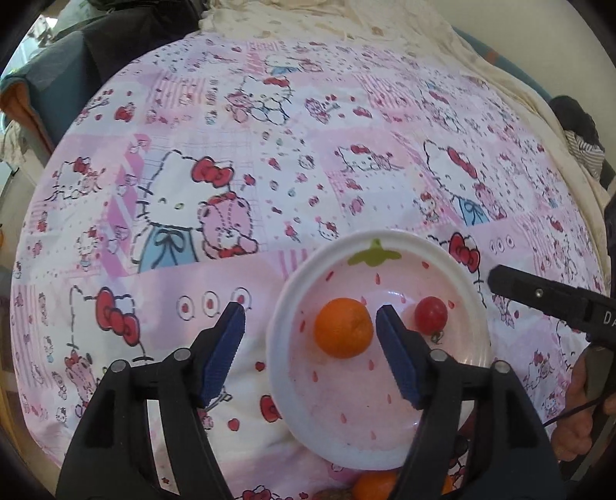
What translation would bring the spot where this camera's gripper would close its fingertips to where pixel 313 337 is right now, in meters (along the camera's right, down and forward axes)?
(0.003, 0.028, 0.028)

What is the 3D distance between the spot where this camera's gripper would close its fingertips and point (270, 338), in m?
0.037

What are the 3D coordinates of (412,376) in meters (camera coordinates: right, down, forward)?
(0.034, 0.043, 0.065)

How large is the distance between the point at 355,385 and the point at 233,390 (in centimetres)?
9.3

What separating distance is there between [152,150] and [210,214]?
0.118 m

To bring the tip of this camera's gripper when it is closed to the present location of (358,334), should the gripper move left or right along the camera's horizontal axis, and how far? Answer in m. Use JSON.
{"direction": "right", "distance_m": 0.033}

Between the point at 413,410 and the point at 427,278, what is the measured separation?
0.123 meters

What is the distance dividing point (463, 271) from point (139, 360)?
0.943 ft

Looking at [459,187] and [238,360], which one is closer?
[238,360]

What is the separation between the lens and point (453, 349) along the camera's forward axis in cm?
17.9

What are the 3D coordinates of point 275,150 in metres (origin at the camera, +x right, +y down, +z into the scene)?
(-0.036, -0.101, 0.233)

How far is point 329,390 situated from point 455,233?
0.191m

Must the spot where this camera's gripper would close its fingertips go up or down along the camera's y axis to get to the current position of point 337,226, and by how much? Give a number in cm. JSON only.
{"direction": "up", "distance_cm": 5.3}

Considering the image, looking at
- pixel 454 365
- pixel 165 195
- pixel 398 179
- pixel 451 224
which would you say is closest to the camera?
pixel 454 365

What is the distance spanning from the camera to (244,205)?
19.0 centimetres

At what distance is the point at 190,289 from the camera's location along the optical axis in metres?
0.157

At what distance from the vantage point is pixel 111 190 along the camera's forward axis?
0.158 metres

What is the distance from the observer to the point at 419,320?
0.599 ft

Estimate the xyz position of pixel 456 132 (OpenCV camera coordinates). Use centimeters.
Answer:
(25.1, -19.6, 31.4)

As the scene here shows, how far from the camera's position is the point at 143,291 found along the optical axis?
14.3 cm

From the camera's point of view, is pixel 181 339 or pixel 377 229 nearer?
pixel 181 339

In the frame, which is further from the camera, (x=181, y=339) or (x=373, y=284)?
(x=373, y=284)

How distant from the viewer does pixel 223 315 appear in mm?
101

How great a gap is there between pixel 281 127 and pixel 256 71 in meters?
0.174

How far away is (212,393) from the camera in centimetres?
6.5

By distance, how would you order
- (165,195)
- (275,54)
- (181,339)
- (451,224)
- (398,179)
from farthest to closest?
(275,54) > (398,179) > (451,224) > (165,195) > (181,339)

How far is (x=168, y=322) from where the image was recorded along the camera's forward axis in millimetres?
146
